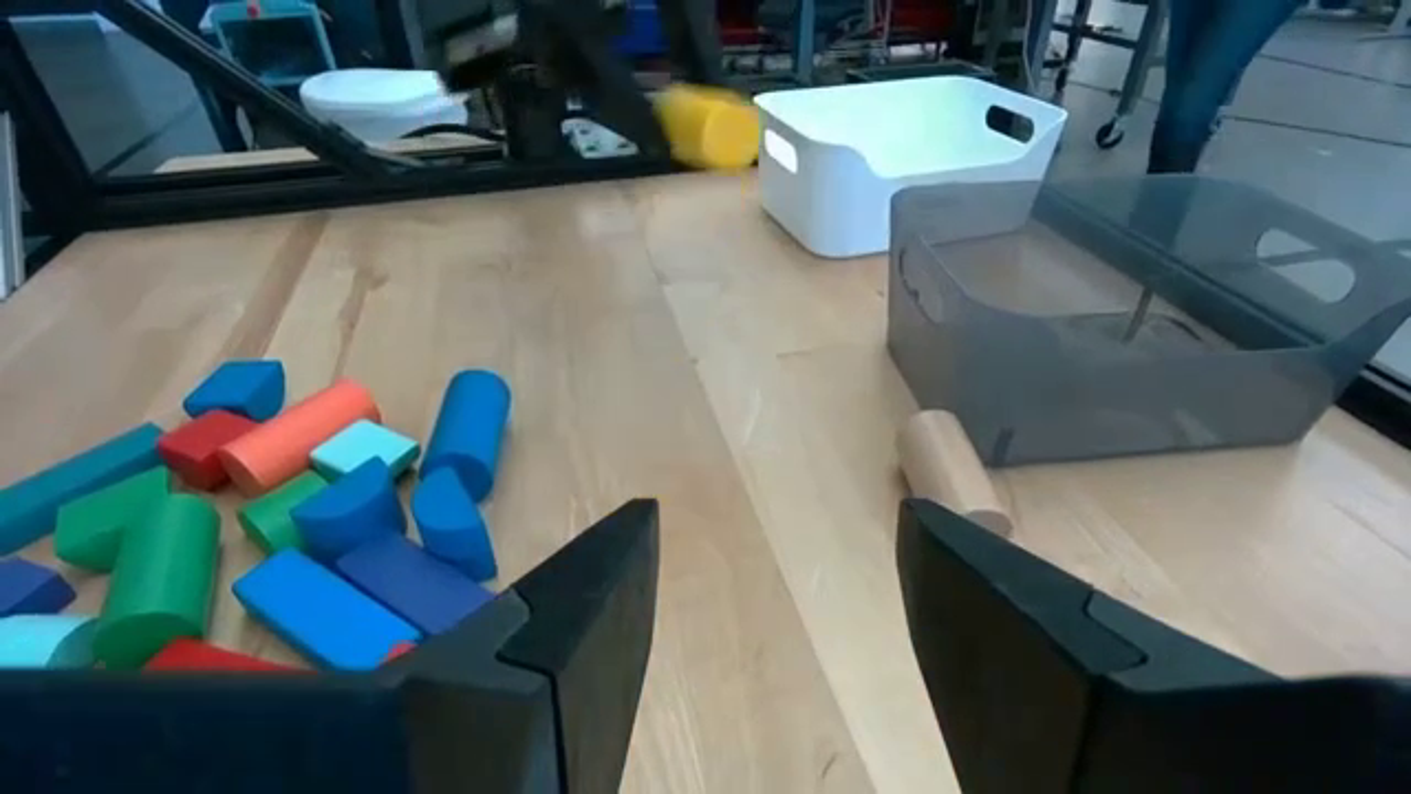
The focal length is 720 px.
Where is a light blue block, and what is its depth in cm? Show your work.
Location: (364, 442)
Opposite edges: (316, 448), (417, 448)
Size in the image = 417 - 316 = 101 px
Actual size ≈ 4.5 cm
Distance from the camera = focal length × actual size / size in the image = 720 × 4.5 / 101 = 32.1 cm
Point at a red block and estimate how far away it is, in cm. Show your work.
Location: (188, 444)
Opposite edges: (183, 480), (219, 411)
Size in the image = √((219 - 183)² + (480 - 411)²) = 78 px
Actual size ≈ 3.4 cm
Distance from the camera = focal length × actual size / size in the image = 720 × 3.4 / 78 = 31.4 cm
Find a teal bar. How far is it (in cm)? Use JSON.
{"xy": [120, 459], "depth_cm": 31.2}
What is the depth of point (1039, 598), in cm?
7.2
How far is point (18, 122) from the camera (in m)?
0.502
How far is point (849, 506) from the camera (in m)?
0.306
